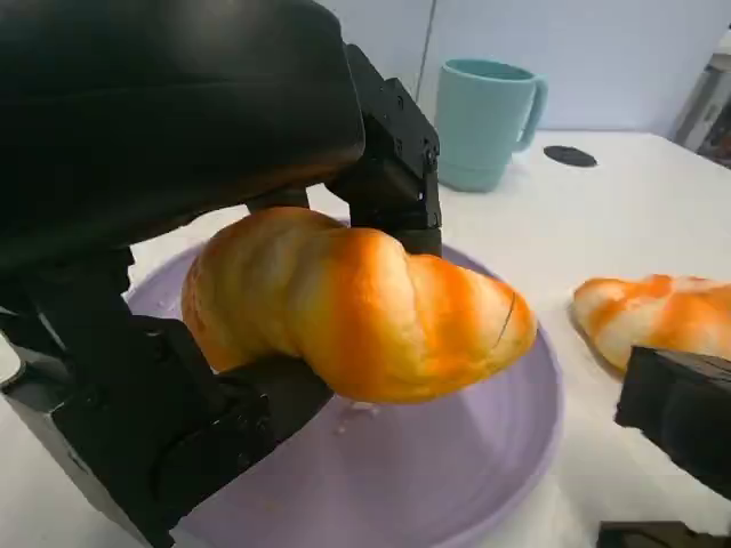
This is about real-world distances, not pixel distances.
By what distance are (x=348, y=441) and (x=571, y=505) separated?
0.096 meters

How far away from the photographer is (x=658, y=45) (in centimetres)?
55.9

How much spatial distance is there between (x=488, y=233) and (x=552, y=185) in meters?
0.142

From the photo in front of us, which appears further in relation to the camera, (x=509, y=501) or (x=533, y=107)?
(x=533, y=107)

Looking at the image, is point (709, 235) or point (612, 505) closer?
point (612, 505)

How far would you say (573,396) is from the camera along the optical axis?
233 millimetres

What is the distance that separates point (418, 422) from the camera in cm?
20.5

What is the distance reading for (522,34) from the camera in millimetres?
502

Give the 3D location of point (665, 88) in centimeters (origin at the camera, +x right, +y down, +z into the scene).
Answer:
(40.5, -26.0, 61.4)

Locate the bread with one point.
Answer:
[343, 308]

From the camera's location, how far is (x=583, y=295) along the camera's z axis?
27.4 centimetres

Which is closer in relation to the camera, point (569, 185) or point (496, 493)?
point (496, 493)

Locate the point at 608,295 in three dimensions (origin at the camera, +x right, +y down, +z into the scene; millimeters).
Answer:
(136, 11, 257)

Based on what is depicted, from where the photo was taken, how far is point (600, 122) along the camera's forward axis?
0.627m

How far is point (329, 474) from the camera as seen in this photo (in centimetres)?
18.0

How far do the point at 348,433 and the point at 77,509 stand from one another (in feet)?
0.346

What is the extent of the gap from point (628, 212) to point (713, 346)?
249 mm

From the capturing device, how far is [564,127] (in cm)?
61.5
